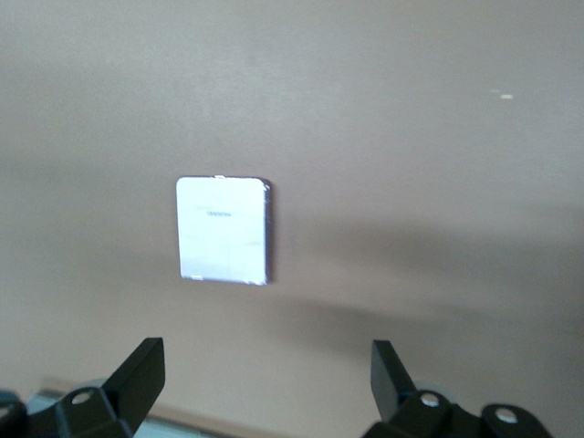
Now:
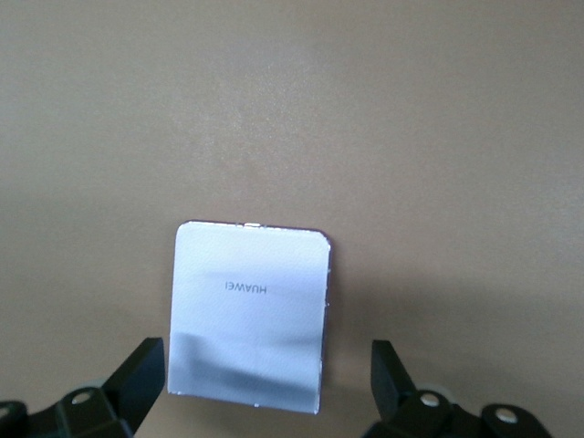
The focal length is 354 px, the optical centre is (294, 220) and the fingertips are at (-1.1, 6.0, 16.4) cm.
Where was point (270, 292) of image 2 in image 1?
[233, 215]
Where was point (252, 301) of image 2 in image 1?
[223, 221]
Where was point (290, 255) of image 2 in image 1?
[243, 194]
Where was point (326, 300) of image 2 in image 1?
[265, 219]
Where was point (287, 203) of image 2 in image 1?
[242, 162]
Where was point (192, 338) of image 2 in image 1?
[192, 247]
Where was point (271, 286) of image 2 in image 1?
[232, 212]
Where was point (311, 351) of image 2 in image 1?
[259, 249]
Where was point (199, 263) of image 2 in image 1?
[191, 201]
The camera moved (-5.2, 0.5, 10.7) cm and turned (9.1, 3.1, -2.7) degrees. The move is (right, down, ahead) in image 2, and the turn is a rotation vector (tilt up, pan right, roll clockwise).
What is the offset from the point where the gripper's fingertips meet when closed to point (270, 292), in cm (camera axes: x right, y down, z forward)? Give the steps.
In image 1: (233, 215)
Lens distortion: small
With the camera's turn undone = (233, 215) rotated by (-9.1, -3.1, 2.7) degrees = (211, 268)
Disparity in x = 211 - 270 = -59 px
Pixels from centre = 211 - 294 = -83 px
Depth = (focal length × move right - pixels from centre × move ahead) / disparity = (354 × (-5.2) - (-83) × 10.7) / (-59) = (-1840.8 - (-888.1)) / (-59) = -952.7 / (-59) = 16.1 cm
Right of the camera = (x - centre x) × depth / focal length = (270 - 294) × 16.1 / 354 = -1.1 cm
Down from the camera = (y - centre y) × depth / focal length = (292 - 220) × 16.1 / 354 = 3.3 cm
From the fingertips = (right, down, depth) - fingertips = (-1.1, 3.3, 16.1) - (-1.1, 6.0, 16.4) = (0.0, -2.7, -0.3) cm
Is that point where the fingertips would close? no
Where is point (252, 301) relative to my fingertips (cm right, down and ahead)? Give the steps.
In image 1: (223, 221)
Lens distortion: small
With the camera's turn undone = (223, 221) rotated by (-9.1, -3.1, 2.7) degrees = (200, 274)
Disparity in x = 200 - 252 = -52 px
Pixels from centre = 200 - 294 = -94 px
Depth = (focal length × move right - pixels from centre × move ahead) / disparity = (354 × (-5.2) - (-94) × 10.7) / (-52) = (-1840.8 - (-1005.8)) / (-52) = -835 / (-52) = 16.1 cm
Right of the camera = (x - centre x) × depth / focal length = (252 - 294) × 16.1 / 354 = -1.9 cm
Down from the camera = (y - centre y) × depth / focal length = (301 - 220) × 16.1 / 354 = 3.7 cm
From the fingertips = (right, down, depth) - fingertips = (-1.9, 3.7, 16.1) - (-1.1, 6.0, 16.4) = (-0.8, -2.3, -0.3) cm
Is that point where the fingertips would close? no
